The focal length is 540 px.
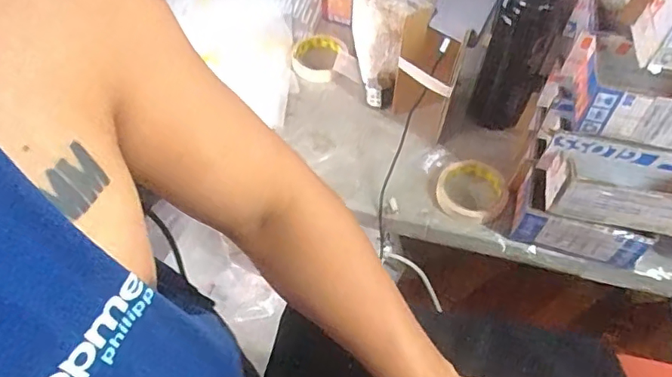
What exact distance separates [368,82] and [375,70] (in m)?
0.02

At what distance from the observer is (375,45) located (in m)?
0.84

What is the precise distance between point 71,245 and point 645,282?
731mm

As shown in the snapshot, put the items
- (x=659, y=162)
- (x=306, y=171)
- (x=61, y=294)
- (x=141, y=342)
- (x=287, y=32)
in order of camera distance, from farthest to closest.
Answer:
1. (x=287, y=32)
2. (x=659, y=162)
3. (x=306, y=171)
4. (x=141, y=342)
5. (x=61, y=294)

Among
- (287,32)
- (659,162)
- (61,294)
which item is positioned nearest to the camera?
(61,294)

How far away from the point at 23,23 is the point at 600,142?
598 millimetres

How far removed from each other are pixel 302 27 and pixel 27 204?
871mm

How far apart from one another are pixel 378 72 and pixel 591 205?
38.7cm

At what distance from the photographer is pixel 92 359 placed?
242 mm

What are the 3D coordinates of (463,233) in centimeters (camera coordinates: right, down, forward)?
(17.9, 6.3, 74.9)

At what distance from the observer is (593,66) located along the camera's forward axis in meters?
0.60

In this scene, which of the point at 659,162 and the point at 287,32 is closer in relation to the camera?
the point at 659,162

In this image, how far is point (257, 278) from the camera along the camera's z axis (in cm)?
112.7

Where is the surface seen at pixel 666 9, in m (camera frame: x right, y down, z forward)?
(0.333, -0.181, 0.541)

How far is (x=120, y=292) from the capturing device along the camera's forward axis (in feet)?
0.82

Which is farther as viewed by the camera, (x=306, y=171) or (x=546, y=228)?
(x=546, y=228)

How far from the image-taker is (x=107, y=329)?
248 millimetres

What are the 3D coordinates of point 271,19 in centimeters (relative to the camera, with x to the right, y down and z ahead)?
(-12.1, -31.6, 100.6)

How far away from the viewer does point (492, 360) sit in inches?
20.59

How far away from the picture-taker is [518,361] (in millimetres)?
515

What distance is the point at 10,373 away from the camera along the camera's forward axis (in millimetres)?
207

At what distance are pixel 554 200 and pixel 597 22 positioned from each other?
0.745ft

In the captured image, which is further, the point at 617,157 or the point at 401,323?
the point at 617,157
